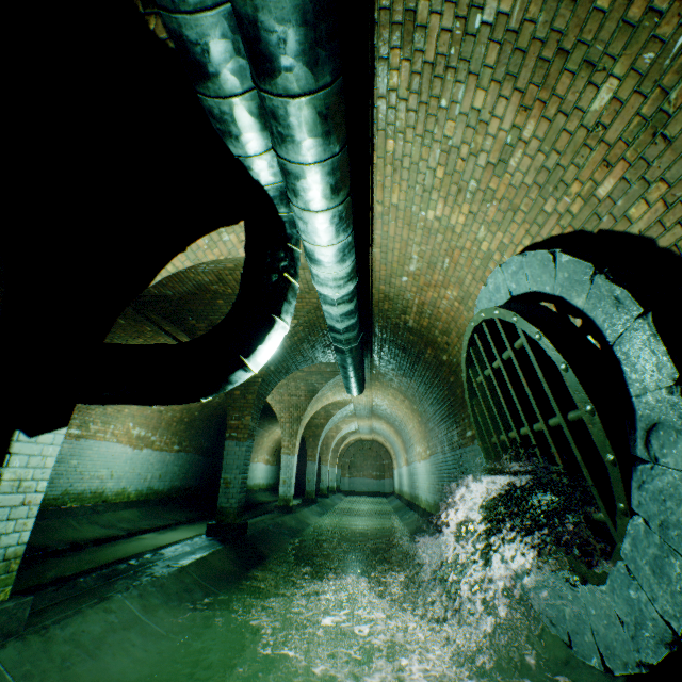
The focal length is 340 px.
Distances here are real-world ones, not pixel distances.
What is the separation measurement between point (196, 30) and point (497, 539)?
6.61m

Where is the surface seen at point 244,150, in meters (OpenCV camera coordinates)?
(-0.83, -1.63, 2.93)

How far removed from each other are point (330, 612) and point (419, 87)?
5.98 metres

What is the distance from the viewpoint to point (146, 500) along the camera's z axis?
11.6 meters

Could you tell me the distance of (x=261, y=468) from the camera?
24.0 metres

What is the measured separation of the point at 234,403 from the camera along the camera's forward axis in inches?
300

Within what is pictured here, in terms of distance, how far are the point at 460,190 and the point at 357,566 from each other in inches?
275

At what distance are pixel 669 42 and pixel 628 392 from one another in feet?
6.19

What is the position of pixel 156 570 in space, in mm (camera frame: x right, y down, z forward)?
(-2321, 2883, 4281)

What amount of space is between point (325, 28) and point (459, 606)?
19.1ft

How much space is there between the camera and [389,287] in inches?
235

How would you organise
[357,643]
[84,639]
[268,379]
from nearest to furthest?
[84,639] → [357,643] → [268,379]

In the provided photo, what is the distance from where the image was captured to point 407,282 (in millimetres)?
5613

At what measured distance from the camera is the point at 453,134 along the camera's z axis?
310 cm

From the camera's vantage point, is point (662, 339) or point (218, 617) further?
point (218, 617)

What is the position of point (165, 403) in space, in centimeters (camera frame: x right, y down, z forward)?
(-166, 59, 323)

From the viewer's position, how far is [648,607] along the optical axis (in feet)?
6.39

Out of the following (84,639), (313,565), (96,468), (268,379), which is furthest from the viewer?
(96,468)

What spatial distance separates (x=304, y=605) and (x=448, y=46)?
20.8ft

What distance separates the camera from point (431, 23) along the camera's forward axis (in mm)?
2479

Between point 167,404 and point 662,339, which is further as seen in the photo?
point 167,404

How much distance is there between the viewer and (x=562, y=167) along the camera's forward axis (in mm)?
2604

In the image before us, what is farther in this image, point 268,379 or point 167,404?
point 268,379
